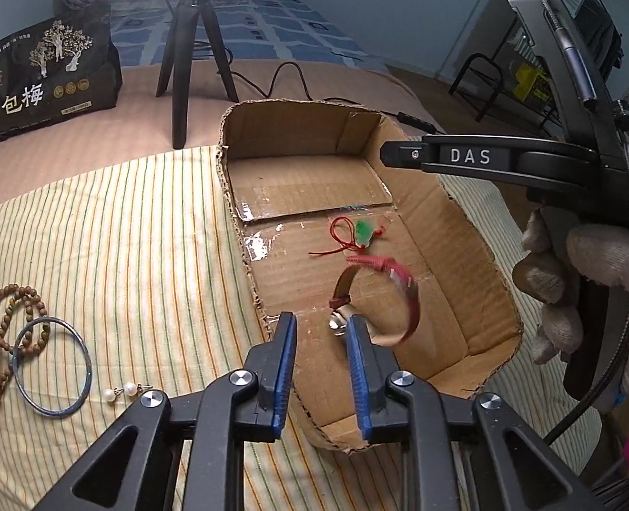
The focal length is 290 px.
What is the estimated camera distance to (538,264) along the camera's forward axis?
11.5 cm

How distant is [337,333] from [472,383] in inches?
3.84

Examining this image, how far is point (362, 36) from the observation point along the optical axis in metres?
1.36

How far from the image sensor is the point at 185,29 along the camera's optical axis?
0.20m

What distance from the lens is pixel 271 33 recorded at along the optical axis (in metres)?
0.58

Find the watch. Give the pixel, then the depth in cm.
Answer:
[380, 305], 22.1 cm

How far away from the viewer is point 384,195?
0.29 metres

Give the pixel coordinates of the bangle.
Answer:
(51, 366)

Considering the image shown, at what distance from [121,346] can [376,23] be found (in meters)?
1.87

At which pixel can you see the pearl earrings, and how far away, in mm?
[130,389], 142 mm

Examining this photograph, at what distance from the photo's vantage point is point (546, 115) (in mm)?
1715

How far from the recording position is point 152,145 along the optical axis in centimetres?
26.4

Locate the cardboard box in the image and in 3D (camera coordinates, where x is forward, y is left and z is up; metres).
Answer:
[438,243], at (0.244, -0.110, 0.011)

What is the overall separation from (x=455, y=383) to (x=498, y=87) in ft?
5.92

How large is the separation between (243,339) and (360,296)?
9.2cm

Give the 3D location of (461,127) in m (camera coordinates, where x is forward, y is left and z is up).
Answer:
(1.296, -0.766, 0.665)

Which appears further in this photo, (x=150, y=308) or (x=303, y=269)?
(x=303, y=269)

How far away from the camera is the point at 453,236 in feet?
0.75

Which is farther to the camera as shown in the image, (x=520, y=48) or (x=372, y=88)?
(x=520, y=48)

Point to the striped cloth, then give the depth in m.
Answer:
(127, 243), 0.197 m

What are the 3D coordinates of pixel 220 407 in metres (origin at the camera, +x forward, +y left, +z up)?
(0.067, 0.025, -0.040)

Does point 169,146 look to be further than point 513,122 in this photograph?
No
